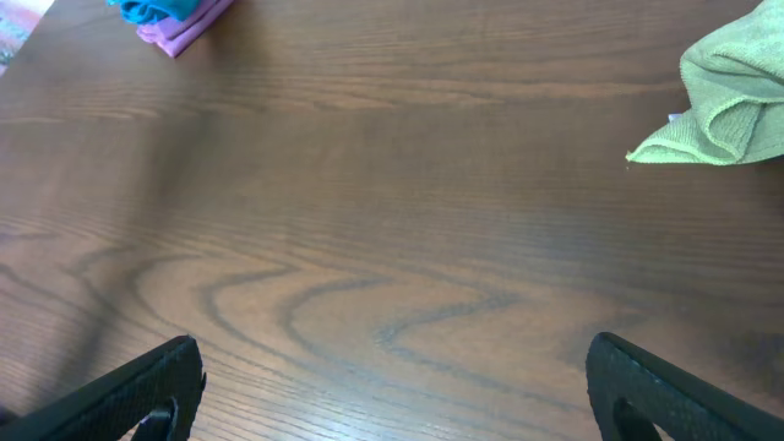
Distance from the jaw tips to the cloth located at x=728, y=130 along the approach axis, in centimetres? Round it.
20
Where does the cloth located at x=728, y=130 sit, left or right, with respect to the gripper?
right
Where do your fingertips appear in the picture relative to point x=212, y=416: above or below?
above
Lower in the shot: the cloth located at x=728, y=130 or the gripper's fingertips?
the gripper's fingertips
